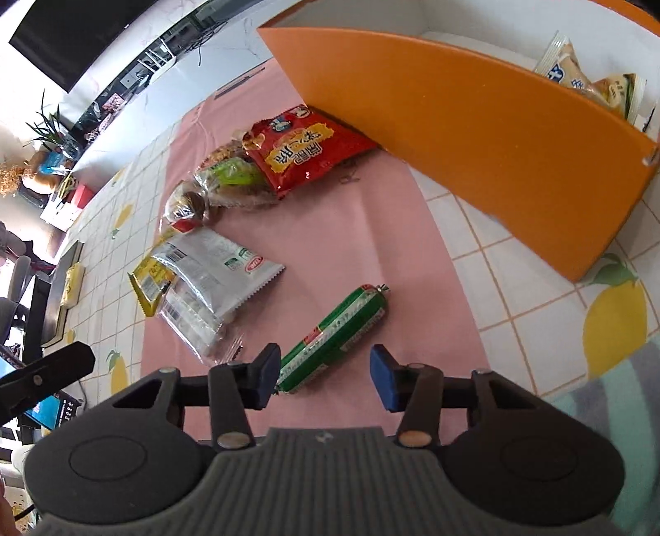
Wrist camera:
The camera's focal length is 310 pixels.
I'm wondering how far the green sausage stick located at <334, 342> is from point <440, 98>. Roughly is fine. 14 centimetres
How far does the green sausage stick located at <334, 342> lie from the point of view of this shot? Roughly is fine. 17 centimetres
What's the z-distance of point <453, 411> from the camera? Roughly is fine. 14 centimetres
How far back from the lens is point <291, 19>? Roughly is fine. 21 centimetres
